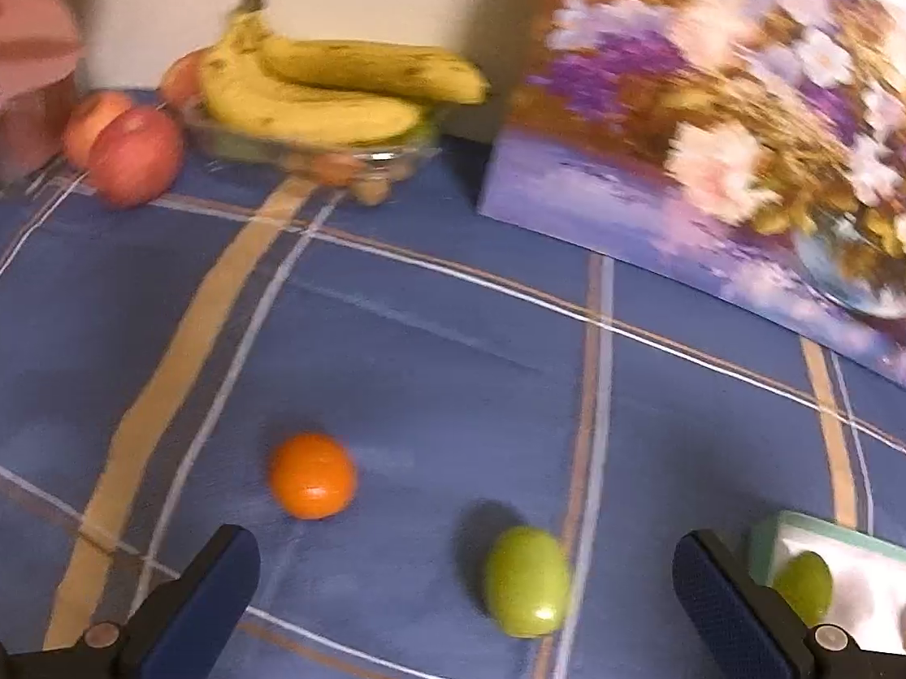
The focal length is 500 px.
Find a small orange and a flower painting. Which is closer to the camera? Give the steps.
Small orange: pixel (311, 472), depth ≈ 20.2 cm
Flower painting: pixel (785, 98), depth ≈ 23.4 cm
Comparison: 20.2 < 23.4
Closer: small orange
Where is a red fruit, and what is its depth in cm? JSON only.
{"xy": [135, 161], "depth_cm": 26.4}
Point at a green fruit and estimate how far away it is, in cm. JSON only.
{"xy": [527, 575], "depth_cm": 19.3}
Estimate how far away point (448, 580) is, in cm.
21.6
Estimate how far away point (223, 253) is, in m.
0.285
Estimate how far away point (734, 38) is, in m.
0.218
